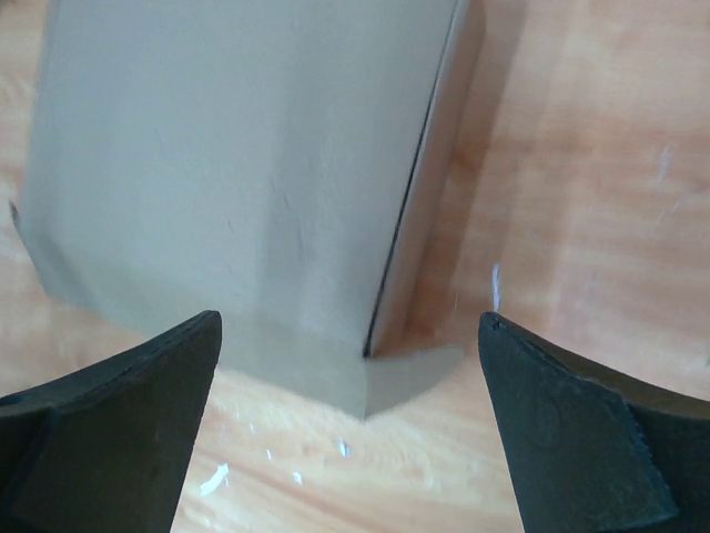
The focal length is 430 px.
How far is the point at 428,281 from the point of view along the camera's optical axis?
10.22 inches

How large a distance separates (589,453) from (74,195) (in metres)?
0.297

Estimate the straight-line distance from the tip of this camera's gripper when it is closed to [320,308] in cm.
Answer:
6.5

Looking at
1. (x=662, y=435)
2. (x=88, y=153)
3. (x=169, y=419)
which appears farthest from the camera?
(x=88, y=153)

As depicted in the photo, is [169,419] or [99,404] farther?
[169,419]

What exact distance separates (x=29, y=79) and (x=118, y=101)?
0.193 meters

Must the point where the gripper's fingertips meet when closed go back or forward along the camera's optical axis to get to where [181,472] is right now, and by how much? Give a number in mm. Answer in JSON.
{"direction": "back", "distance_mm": 32}

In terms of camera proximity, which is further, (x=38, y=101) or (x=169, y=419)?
(x=38, y=101)

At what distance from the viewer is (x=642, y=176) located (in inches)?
8.61

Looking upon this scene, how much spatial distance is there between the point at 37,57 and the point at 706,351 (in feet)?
1.701

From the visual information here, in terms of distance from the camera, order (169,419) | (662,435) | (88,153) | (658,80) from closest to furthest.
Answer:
(662,435), (169,419), (658,80), (88,153)

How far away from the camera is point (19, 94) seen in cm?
37.4

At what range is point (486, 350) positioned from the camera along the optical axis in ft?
0.463

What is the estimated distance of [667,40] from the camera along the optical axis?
0.695ft

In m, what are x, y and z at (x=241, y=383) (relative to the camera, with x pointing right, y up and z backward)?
(-0.080, -0.086, -0.310)

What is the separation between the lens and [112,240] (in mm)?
258

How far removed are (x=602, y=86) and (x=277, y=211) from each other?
181mm

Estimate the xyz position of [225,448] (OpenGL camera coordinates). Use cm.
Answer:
(-9.4, -13.7, -31.8)

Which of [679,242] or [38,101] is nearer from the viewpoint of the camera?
[679,242]

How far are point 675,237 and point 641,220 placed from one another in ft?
0.056

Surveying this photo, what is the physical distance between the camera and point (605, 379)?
0.087m

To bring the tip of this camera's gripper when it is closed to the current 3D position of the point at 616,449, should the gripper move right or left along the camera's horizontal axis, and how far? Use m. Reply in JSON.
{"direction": "right", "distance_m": 0.051}

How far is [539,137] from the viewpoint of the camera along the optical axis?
0.769 feet

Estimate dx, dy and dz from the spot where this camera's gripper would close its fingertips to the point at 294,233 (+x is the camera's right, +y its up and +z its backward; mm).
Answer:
(-22, 35, -67)

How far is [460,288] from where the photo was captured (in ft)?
0.831

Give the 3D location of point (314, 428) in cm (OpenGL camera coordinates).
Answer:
(-2.5, -11.1, -29.2)

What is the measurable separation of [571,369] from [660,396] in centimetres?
1.8
